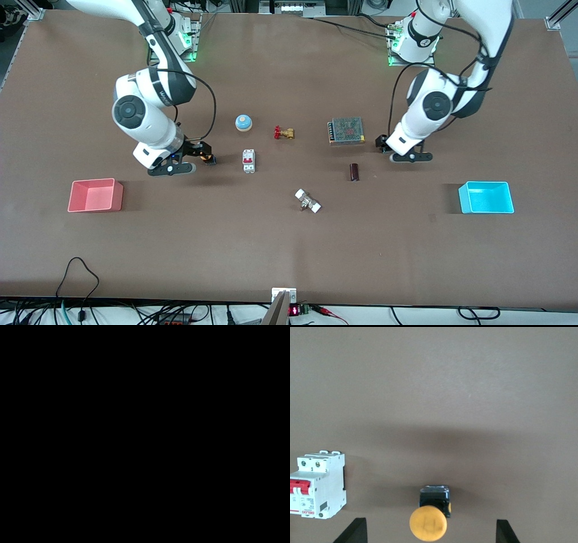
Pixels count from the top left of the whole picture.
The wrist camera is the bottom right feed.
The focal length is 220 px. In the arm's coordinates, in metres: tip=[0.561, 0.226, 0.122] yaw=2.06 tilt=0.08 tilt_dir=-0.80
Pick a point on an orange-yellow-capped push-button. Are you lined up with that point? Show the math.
Orange-yellow-capped push-button: at (429, 517)
Going straight down, the gripper lands at: (446, 475)
Error right in the picture: about -0.012 m
Error up in the picture: about -0.023 m
Picture right, in the arm's axes = (cos(yaw), sin(yaw)) = (cos(2.06), sin(2.06)) = (-0.470, 0.883)
Picture up, in the arm's axes = (-sin(yaw), cos(yaw)) = (-0.883, -0.470)
Move = error right * picture right + error up * picture up = -0.012 * (-0.470, 0.883) + (-0.023) * (-0.883, -0.470) = (0.026, 0.000) m
Target = tip + move = (0.561, 0.226) + (0.026, 0.000) = (0.587, 0.226) m
Distance to move = sqrt(0.026^2 + 0.000^2) = 0.026 m
Lined up (within 0.02 m)? 0.026 >= 0.02, so no
